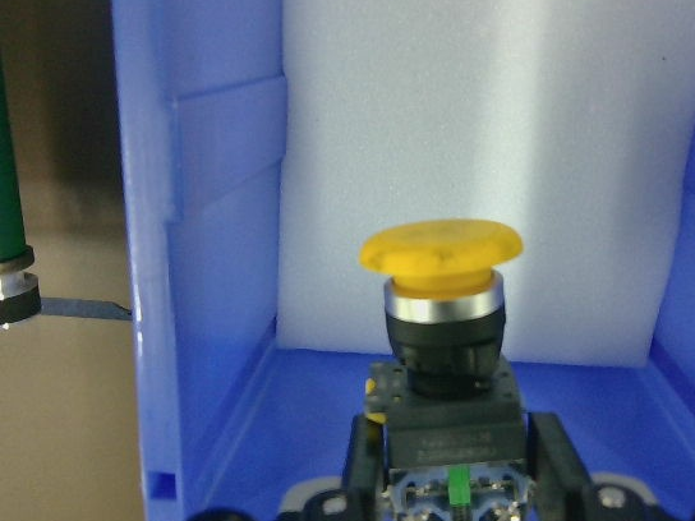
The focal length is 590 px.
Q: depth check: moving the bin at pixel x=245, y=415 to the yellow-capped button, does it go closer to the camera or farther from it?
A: closer
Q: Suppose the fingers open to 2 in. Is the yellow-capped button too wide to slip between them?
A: No
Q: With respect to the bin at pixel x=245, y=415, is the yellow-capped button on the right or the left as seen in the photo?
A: right
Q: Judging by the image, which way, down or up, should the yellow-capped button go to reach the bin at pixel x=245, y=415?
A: down
